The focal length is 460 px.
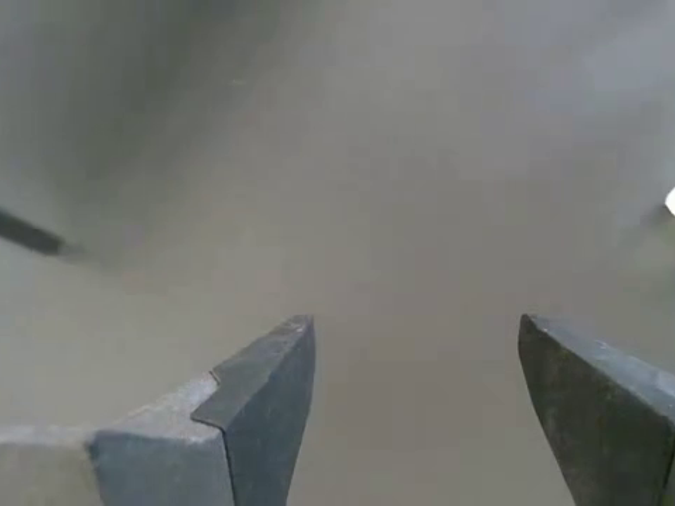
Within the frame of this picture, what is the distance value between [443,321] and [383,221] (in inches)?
2.81

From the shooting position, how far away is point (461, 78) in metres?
0.303

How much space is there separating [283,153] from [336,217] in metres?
0.052

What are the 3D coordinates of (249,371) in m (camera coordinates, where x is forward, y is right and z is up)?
(0.075, -0.014, -0.019)

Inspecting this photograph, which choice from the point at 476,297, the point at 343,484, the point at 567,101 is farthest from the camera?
the point at 567,101

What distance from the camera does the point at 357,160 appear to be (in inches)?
11.33

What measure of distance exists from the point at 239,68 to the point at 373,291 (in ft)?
0.542

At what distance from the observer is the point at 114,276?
0.267m

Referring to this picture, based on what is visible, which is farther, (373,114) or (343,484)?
(373,114)

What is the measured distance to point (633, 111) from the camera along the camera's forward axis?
0.306m

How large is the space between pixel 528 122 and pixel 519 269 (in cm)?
10.1

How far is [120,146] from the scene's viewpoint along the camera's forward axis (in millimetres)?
281

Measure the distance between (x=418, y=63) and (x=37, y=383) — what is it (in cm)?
29.5

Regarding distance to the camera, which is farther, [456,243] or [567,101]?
[567,101]

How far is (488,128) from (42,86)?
278 mm

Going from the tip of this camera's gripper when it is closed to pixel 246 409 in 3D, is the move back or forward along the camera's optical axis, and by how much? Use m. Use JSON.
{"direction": "back", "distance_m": 0.042}

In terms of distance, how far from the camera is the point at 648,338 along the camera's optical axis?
0.277 meters

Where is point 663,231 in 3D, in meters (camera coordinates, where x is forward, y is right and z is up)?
(0.291, 0.222, 0.015)

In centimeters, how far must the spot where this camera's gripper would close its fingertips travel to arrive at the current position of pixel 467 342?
17.6

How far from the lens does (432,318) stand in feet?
0.892

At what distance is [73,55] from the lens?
0.291 metres

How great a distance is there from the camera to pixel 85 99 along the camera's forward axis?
28.6 centimetres

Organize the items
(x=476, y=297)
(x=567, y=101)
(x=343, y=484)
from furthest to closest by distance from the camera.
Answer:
(x=567, y=101) > (x=476, y=297) > (x=343, y=484)

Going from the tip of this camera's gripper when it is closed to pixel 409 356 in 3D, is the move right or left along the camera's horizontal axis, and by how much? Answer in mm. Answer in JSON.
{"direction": "right", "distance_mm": 25}

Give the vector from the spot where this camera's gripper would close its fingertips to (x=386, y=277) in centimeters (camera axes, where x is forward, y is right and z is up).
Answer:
(16.7, 1.1, 0.5)

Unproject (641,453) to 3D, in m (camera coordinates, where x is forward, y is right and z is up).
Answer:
(0.059, 0.042, -0.028)
